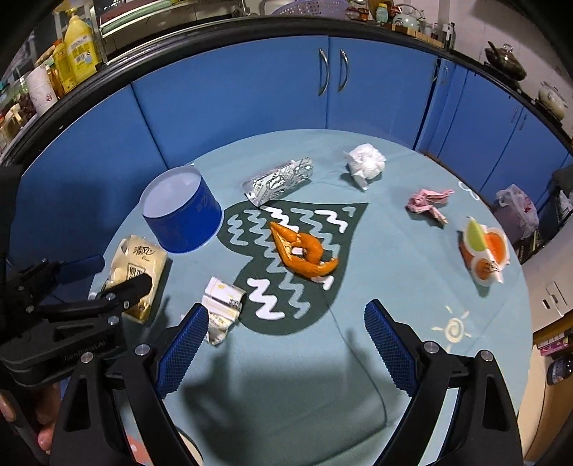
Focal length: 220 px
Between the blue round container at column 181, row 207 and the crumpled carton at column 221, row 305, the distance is 8.8 cm.
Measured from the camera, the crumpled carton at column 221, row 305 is 15.6 cm away.
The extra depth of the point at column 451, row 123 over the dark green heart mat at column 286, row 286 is 72.9 cm.
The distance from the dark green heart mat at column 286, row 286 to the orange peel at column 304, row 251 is 3.4 cm.
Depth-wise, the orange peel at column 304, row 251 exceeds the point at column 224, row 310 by 3.4 cm.
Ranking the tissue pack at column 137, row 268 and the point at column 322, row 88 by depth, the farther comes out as the point at column 322, row 88.
